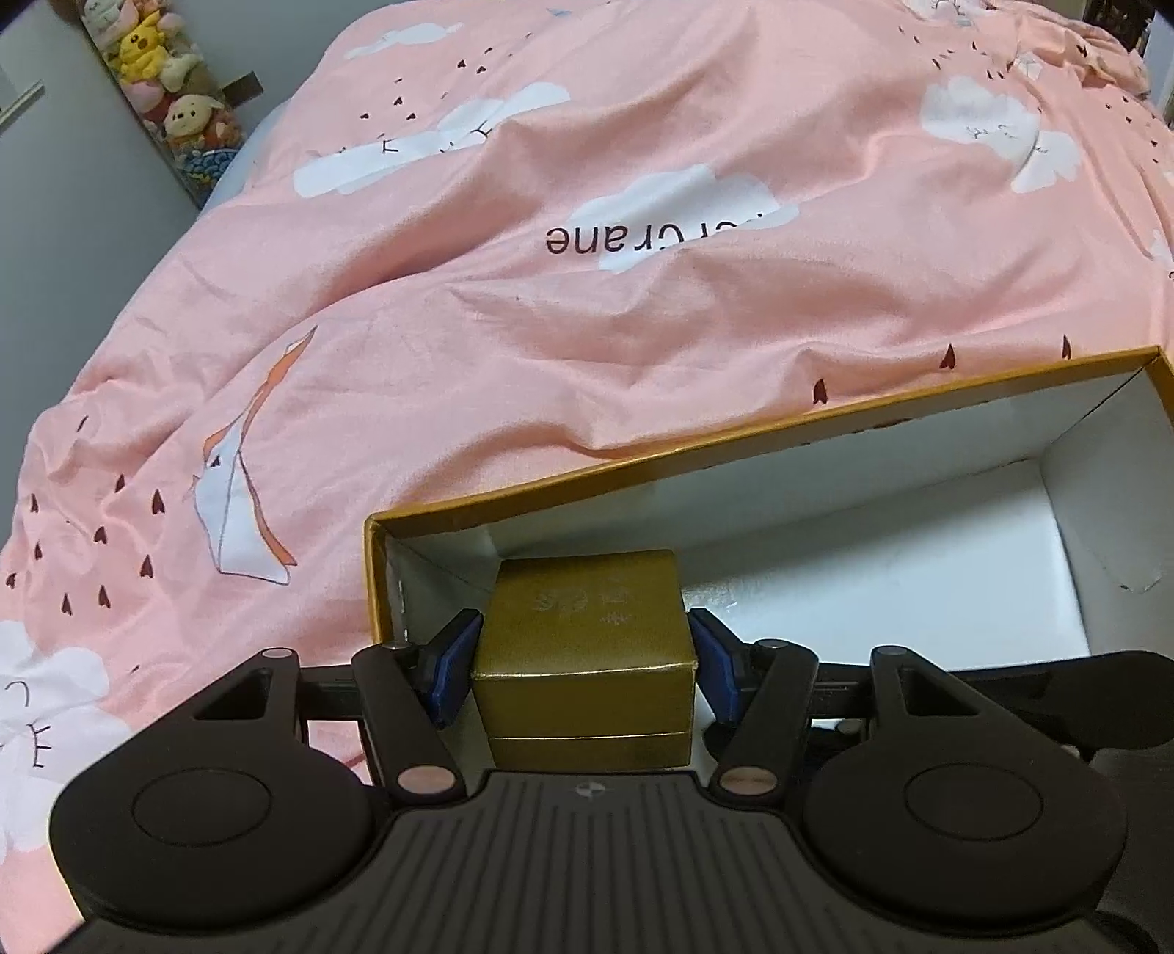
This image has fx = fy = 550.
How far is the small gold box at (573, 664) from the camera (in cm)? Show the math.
True size ~ 5.1 cm
Edges: (473, 671), (694, 657)
Apparent size = sqrt((694 - 473)**2 + (671 - 657)**2) = 221 px
Distance = focal length * true size / apparent size = 550 * 5.1 / 221 = 12.7 cm
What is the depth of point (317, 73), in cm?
49.8
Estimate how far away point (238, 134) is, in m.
1.194
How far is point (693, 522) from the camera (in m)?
0.190
